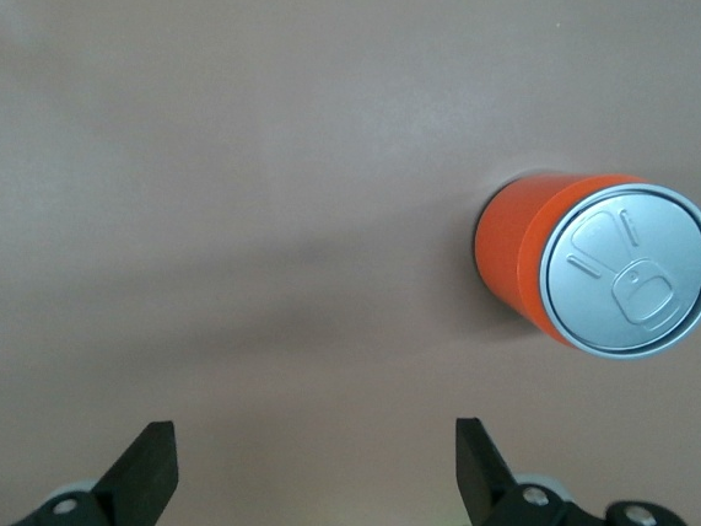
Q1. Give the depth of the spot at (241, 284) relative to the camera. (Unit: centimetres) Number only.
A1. 64.6

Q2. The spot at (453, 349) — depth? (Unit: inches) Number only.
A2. 26.2

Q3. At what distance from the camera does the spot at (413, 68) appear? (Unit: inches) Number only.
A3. 23.4

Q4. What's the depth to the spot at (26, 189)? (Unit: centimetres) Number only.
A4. 62.1

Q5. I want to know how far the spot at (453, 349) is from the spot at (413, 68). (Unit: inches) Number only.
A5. 14.9

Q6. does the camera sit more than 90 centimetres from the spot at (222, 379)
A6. No

